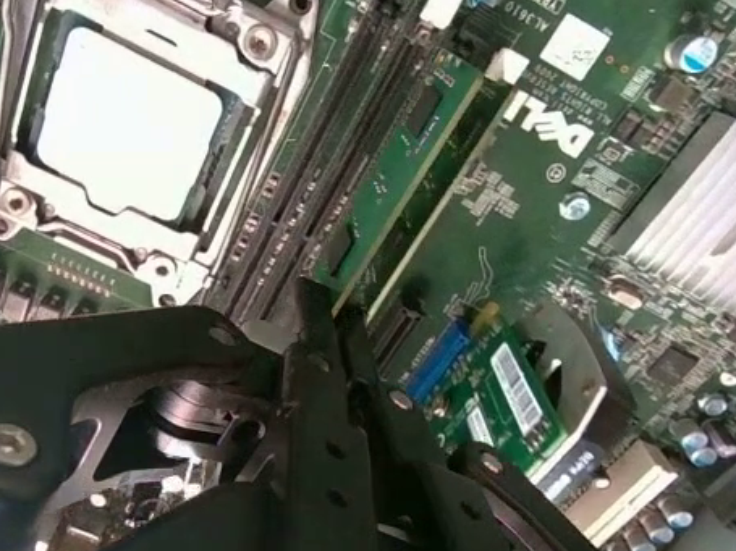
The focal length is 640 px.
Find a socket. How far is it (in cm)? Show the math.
Location: (133, 125)
Edge pixels: (1, 104), (275, 150)
Size in pixels = sqrt((275 - 1)**2 + (150 - 104)**2) = 278 px
Physical size ~ 7.6 cm
Depth = focal length * physical size / size in pixels = 640 * 7.6 / 278 = 17.5 cm
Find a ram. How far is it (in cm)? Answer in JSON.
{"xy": [406, 165], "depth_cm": 15.9}
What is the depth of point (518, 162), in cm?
17.6
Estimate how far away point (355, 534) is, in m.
0.081
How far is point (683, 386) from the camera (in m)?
0.208
